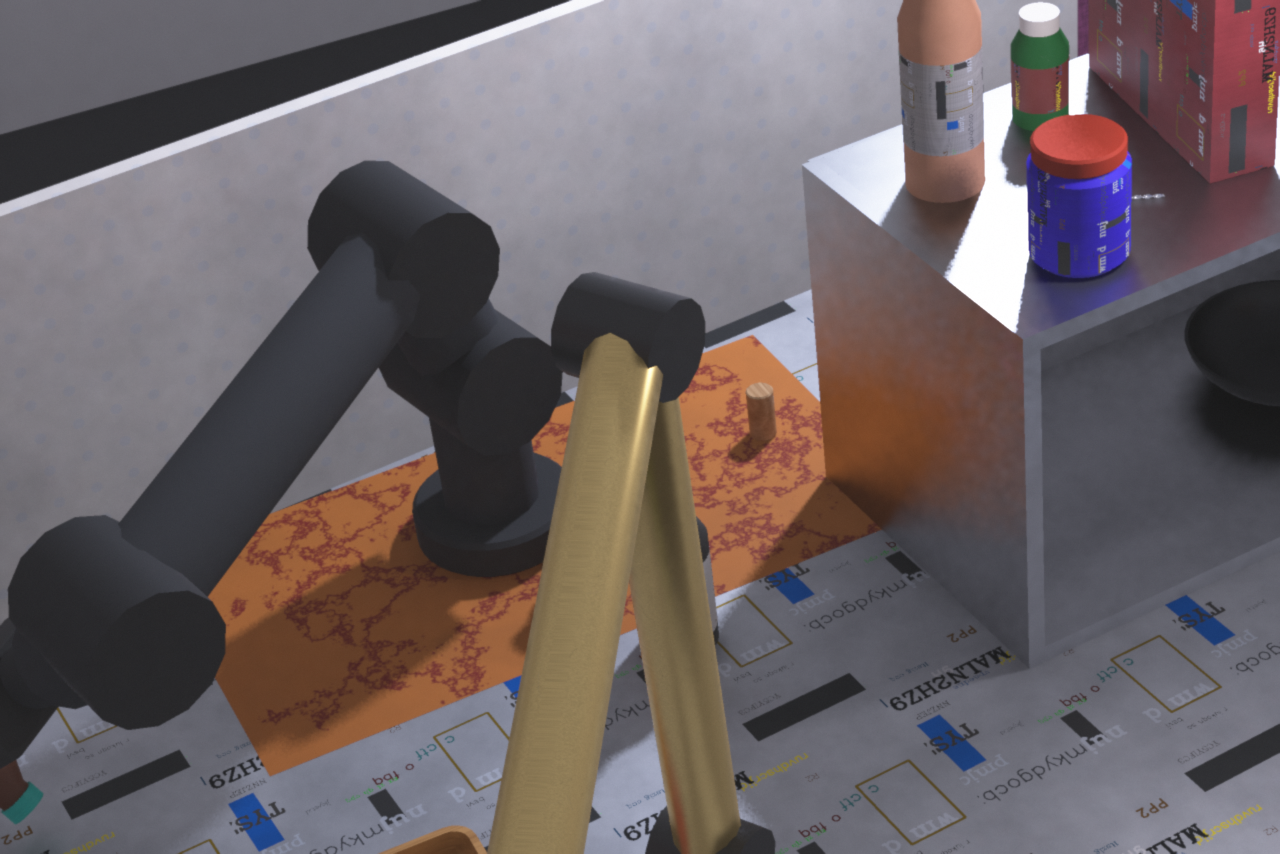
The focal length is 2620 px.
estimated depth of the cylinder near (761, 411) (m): 2.20
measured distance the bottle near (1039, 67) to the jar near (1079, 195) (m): 0.21
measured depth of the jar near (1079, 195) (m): 1.79
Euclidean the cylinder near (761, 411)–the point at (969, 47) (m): 0.45
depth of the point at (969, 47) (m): 1.86
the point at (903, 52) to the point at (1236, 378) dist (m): 0.50
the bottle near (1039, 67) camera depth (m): 1.97
